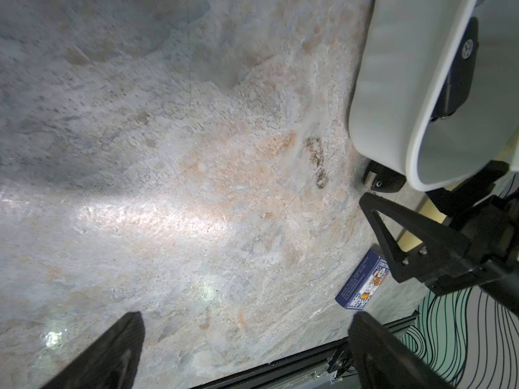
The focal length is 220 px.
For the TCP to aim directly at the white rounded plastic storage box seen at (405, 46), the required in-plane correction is 9.6 cm to the right and 10.5 cm up.
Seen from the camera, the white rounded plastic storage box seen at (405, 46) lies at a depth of 13.1 cm.
